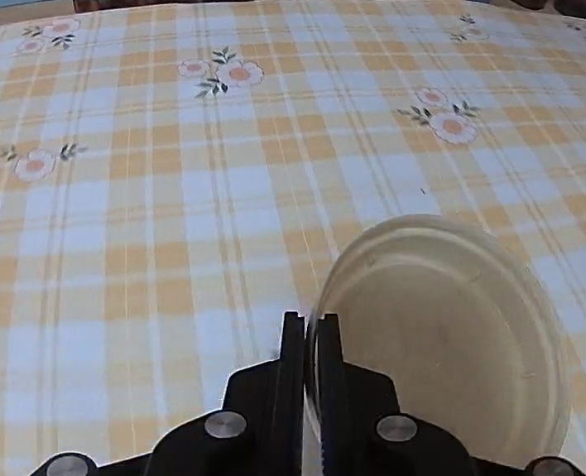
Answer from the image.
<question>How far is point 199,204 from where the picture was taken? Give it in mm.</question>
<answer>I'd say 308 mm.</answer>
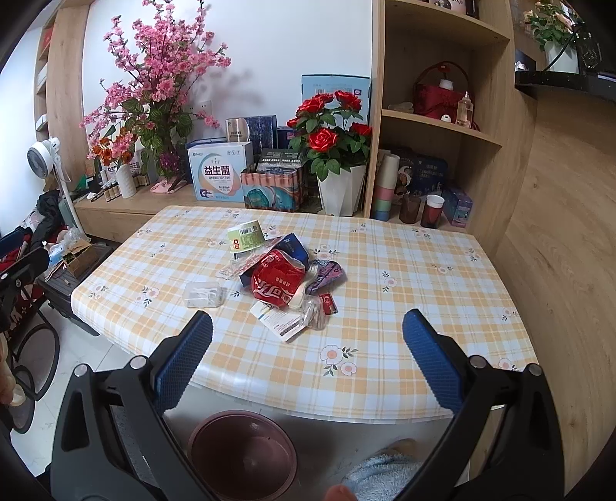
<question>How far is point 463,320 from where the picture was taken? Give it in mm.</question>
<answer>I'd say 412 mm.</answer>
